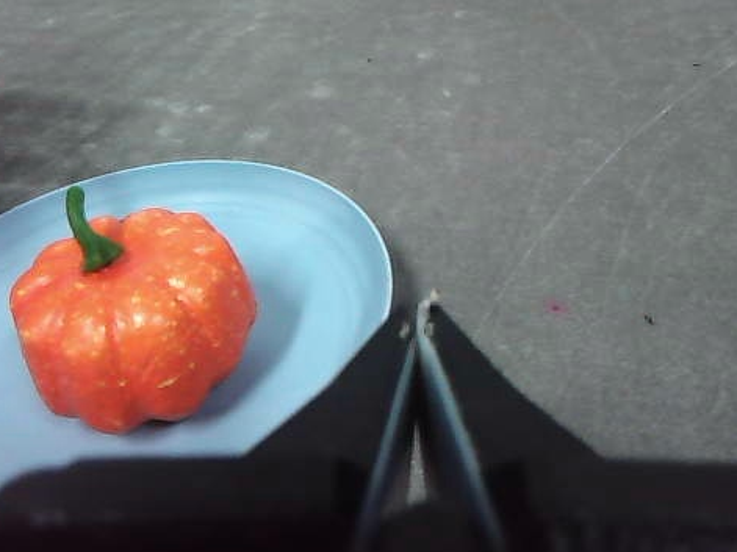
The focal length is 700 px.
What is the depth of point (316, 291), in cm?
30.7
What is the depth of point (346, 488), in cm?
6.3
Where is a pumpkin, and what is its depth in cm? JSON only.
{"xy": [133, 316], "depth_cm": 22.8}
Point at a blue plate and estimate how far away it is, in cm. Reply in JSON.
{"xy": [304, 235], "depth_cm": 33.4}
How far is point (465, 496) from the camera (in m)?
0.082
